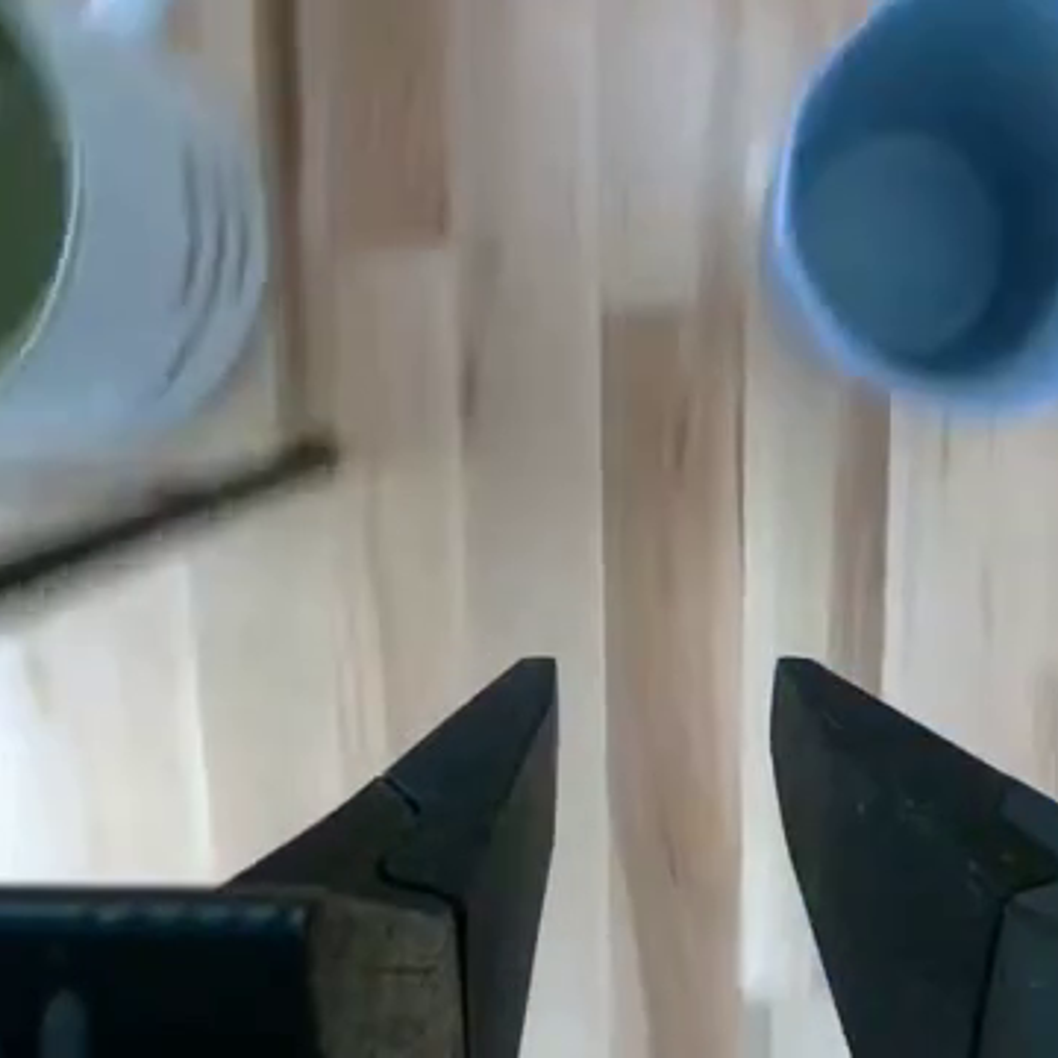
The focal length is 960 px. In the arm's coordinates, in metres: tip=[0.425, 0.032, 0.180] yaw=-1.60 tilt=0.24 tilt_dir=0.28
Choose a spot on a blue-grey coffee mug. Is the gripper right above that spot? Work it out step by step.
Blue-grey coffee mug: at (991, 230)
Spot straight below the gripper: (673, 529)
Gap right in the picture: about 0.092 m
Gap up in the picture: about 0.089 m
Picture right, in the arm's axes = (cos(yaw), sin(yaw)) = (cos(-1.60), sin(-1.60)) = (-0.029, -1.000)
Picture up, in the arm's axes = (-sin(yaw), cos(yaw)) = (1.000, -0.029)
Move = gap right * picture right + gap up * picture up = 0.092 * (-0.029, -1.000) + 0.089 * (1.000, -0.029) = (0.086, -0.095) m
New position = tip + move = (0.425, 0.032) + (0.086, -0.095) = (0.511, -0.063) m
Length of the move = sqrt(0.086^2 + (-0.095)^2) = 0.128 m
Lined up (within 0.02 m)? 0.128 >= 0.02, so no
